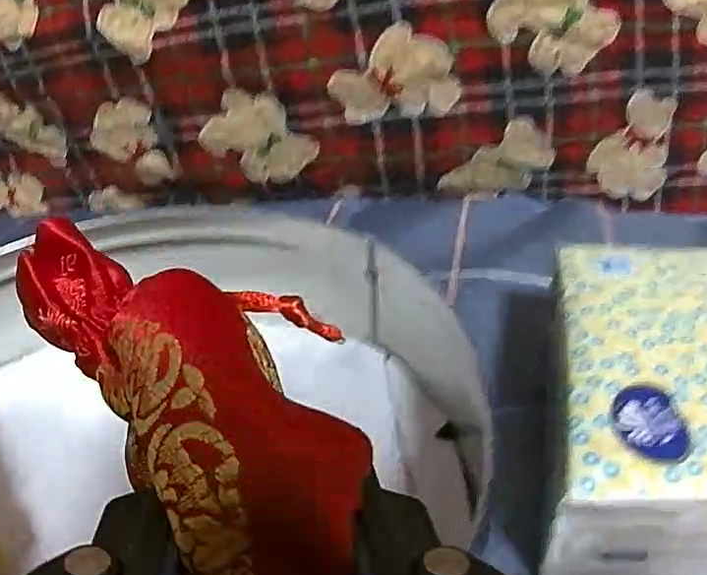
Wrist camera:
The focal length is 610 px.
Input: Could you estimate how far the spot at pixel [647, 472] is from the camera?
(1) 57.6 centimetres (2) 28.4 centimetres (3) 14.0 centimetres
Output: 3
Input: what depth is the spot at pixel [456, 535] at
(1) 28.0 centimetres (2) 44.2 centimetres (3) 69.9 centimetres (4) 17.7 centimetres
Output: 4
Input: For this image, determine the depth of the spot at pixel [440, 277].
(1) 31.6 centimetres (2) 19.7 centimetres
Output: 1
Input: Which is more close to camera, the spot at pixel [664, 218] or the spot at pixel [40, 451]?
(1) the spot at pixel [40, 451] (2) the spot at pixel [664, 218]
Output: 1
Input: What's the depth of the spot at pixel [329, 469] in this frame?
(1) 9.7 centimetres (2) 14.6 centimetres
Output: 1
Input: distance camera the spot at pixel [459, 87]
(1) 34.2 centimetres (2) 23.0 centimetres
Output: 1
